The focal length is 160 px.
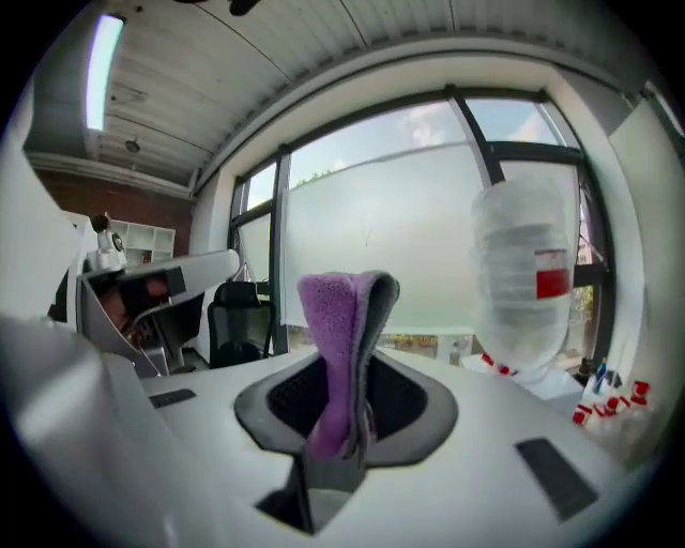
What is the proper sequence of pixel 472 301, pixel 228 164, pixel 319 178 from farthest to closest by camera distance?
pixel 228 164, pixel 319 178, pixel 472 301

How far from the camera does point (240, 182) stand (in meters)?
1.877

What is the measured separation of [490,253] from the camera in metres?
0.296

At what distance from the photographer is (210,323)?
88.9cm

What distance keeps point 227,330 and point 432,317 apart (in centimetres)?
131.7

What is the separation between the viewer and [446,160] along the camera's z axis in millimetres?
830

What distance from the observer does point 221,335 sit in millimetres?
881

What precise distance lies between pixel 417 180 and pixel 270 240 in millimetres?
1311

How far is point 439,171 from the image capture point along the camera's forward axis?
858 mm

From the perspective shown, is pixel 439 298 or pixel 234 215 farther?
pixel 234 215

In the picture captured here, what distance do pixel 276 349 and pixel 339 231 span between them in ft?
3.899

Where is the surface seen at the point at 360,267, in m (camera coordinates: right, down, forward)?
(0.097, -0.020, 1.097)

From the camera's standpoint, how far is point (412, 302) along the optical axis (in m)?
0.929

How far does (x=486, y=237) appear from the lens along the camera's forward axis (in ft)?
0.996

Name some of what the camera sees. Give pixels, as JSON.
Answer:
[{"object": "panelled ceiling", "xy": [203, 74]}, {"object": "strip light", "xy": [105, 58]}]

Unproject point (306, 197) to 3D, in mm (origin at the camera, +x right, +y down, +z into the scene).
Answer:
(-351, -648, 1350)

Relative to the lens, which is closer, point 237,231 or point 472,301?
point 472,301

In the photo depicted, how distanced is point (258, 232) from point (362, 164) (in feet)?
4.367
